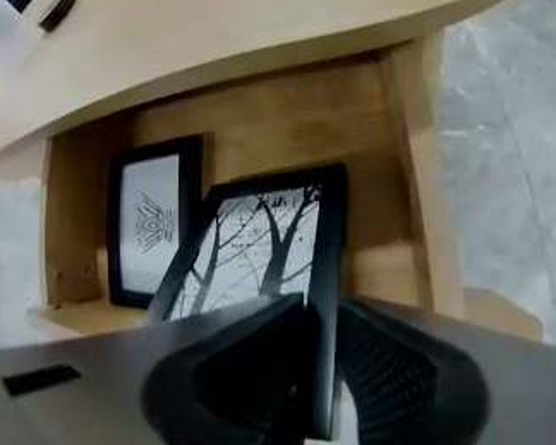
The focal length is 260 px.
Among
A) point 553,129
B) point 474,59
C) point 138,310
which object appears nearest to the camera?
point 138,310

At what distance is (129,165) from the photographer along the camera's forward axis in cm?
25.9

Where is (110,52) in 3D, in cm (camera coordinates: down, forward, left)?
(-9.8, 12.9, 10.9)

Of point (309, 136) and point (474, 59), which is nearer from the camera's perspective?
point (309, 136)

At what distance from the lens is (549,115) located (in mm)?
347

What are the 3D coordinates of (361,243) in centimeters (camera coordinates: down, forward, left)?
(1.6, 18.1, -5.9)

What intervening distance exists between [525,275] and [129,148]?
0.686 metres

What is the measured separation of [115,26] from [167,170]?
13.1 cm

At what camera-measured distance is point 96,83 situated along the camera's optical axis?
12.6cm

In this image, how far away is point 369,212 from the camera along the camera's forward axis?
17.9cm

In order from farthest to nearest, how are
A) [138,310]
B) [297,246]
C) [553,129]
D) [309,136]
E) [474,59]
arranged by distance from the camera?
1. [474,59]
2. [553,129]
3. [138,310]
4. [309,136]
5. [297,246]

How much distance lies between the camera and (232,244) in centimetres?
15.6

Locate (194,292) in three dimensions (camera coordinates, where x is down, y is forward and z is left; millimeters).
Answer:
(41, 153, 48)

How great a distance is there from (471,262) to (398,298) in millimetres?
377

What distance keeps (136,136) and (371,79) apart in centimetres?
25.5

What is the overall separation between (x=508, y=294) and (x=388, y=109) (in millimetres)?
486

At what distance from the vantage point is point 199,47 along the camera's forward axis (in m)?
0.100

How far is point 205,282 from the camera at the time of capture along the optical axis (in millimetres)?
153

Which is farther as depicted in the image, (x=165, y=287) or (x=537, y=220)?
(x=537, y=220)

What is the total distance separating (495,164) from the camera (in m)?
0.400

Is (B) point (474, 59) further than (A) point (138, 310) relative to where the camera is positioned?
Yes

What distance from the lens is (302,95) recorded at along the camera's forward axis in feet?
0.664

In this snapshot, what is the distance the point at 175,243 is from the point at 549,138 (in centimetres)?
70.1
